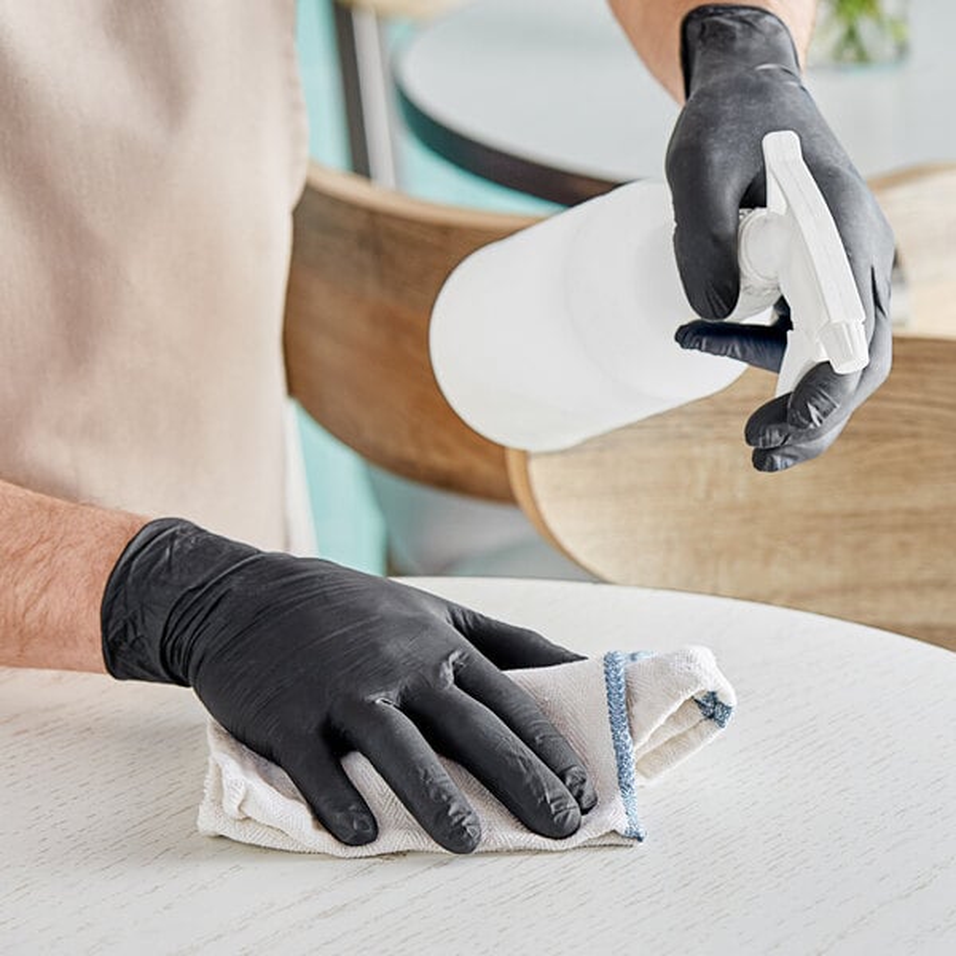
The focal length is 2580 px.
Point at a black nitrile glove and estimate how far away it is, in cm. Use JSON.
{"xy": [346, 681], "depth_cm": 110.8}
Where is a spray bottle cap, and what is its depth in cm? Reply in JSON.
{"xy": [802, 268], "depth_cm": 111.7}
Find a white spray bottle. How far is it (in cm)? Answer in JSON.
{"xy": [625, 311], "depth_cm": 123.0}
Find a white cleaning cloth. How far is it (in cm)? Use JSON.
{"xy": [575, 700], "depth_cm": 112.4}
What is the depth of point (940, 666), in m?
1.22
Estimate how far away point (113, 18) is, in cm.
133.3
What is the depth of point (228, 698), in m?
1.13
